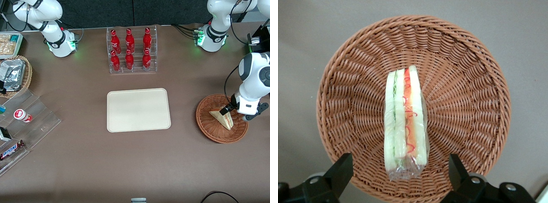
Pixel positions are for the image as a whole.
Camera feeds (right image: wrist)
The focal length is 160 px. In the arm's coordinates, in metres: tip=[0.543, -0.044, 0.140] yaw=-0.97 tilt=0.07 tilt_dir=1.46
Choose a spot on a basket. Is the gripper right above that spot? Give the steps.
Basket: at (468, 98)
Spot straight below the gripper: (403, 149)
Error right in the image ~ 0.100 m
Error up in the image ~ 0.047 m
Image right, in the arm's axes = (cos(yaw), sin(yaw)) = (cos(-0.97), sin(-0.97)) = (0.565, -0.825)
Image up, in the arm's axes = (-sin(yaw), cos(yaw)) = (0.825, 0.565)
Move = error right * image right + error up * image up = 0.100 * (0.565, -0.825) + 0.047 * (0.825, 0.565) = (0.095, -0.056) m
Goal = tip + move = (0.543, -0.044) + (0.095, -0.056) = (0.638, -0.100) m
Length of the move = sqrt(0.095**2 + (-0.056)**2) = 0.110 m
Lined up (within 0.02 m)? 0.110 >= 0.02, so no
